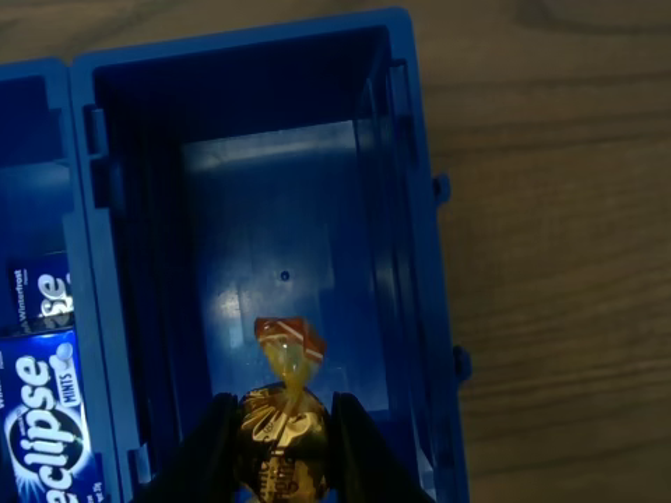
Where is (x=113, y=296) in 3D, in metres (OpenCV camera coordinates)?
(-0.062, 0.013, 0.123)

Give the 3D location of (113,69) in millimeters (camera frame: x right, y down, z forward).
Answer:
(-64, -53, 128)

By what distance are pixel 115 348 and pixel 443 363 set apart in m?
0.09

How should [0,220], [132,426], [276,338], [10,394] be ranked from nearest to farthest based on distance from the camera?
[276,338] → [132,426] → [10,394] → [0,220]

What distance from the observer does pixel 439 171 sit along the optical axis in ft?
0.71

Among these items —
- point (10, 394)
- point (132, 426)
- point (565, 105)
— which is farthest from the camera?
point (565, 105)

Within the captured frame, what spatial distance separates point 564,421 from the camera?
219mm

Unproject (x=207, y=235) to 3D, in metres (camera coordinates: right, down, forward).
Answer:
(-0.058, -0.007, 0.203)

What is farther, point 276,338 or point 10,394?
point 10,394

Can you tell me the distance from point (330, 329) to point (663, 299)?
0.15m

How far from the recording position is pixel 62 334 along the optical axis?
15.2 centimetres

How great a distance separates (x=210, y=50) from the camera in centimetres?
13.0

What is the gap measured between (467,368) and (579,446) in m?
0.13

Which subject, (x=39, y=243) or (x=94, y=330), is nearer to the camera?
(x=94, y=330)

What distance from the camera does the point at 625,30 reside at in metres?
0.23

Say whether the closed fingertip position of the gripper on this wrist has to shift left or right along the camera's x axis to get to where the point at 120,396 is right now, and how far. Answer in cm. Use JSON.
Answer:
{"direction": "left", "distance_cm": 5.1}

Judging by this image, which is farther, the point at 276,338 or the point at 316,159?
the point at 316,159

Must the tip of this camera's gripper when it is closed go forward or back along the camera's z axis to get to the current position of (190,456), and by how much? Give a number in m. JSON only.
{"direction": "back", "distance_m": 0.034}

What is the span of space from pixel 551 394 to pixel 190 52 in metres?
0.21

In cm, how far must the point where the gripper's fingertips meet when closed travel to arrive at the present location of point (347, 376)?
11.2

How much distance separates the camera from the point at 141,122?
0.532ft

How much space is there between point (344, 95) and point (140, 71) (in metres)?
0.08

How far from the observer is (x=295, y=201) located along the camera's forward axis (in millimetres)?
207

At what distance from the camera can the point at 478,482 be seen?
0.21 m

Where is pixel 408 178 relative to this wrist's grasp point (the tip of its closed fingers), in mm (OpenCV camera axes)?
(29, -52, 32)

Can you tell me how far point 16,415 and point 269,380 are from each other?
0.322 feet

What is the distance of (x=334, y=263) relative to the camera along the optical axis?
0.21 metres
